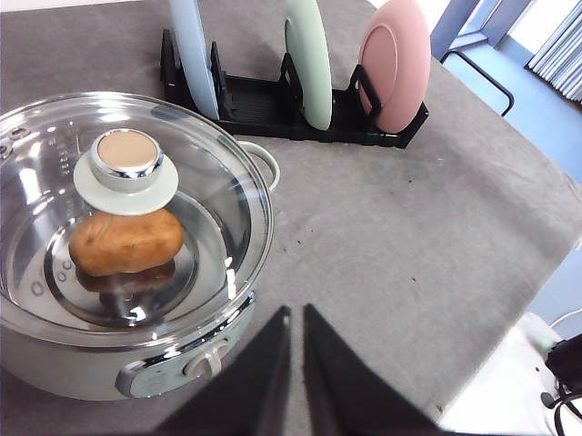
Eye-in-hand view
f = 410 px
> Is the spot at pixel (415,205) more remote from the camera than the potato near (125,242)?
yes
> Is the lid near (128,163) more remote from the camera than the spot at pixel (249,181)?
no
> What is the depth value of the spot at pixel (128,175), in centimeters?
~28.1 cm
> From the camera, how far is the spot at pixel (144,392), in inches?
~12.4 in
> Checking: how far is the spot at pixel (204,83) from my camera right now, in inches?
~19.8 in
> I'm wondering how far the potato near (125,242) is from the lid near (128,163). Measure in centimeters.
~9.6 cm
